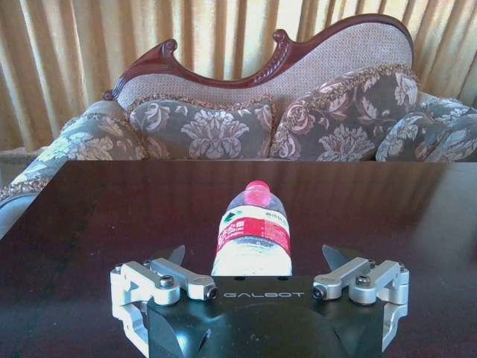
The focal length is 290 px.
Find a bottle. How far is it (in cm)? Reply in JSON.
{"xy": [254, 247], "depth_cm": 23.9}
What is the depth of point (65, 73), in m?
1.934
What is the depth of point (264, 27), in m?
1.948
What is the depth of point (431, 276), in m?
0.301
